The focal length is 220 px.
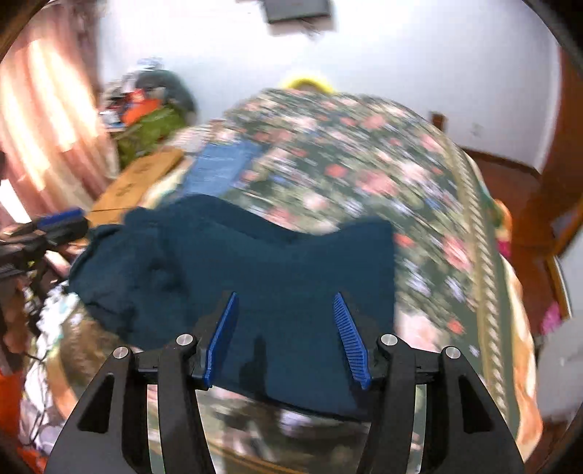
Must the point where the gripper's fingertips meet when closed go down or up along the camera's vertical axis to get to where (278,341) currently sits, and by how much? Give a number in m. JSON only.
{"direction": "down", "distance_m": 0.046}

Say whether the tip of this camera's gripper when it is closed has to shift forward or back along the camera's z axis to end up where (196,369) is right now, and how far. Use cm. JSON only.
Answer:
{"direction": "back", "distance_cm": 6.6}

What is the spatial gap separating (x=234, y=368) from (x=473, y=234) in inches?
14.41

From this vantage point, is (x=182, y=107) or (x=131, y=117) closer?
(x=131, y=117)

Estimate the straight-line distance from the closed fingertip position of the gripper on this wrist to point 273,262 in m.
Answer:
0.108

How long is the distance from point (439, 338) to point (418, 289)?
0.205 ft

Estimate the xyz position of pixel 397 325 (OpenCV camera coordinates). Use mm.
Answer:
(112, 83, 195)

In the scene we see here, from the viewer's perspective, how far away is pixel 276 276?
22.2 centimetres

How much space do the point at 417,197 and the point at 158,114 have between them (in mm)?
1662

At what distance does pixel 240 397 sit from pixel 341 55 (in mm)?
1586

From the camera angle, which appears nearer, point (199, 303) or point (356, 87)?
point (199, 303)

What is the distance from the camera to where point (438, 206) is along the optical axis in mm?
300

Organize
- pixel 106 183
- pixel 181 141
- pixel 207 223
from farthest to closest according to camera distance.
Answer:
1. pixel 106 183
2. pixel 181 141
3. pixel 207 223

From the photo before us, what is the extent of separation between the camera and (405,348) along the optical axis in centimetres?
6.7

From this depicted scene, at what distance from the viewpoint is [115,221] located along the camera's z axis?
22.04 inches

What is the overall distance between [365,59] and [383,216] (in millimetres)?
1344

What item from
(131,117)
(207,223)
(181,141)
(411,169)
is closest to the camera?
(207,223)

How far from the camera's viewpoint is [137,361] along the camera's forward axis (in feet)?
0.209

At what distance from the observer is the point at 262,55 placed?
1.084 m

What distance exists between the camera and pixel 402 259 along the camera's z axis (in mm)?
244

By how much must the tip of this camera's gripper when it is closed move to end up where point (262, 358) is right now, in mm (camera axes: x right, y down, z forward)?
(-20, 59, 38)

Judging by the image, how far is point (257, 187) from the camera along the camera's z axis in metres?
0.358

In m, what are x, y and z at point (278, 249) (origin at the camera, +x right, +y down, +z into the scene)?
(-0.008, 0.007, 0.250)

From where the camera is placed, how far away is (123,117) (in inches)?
43.01

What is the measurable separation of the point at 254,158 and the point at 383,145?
0.305m

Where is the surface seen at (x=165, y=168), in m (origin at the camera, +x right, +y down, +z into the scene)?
(-0.436, -0.267, 0.703)

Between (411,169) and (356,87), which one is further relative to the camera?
(356,87)
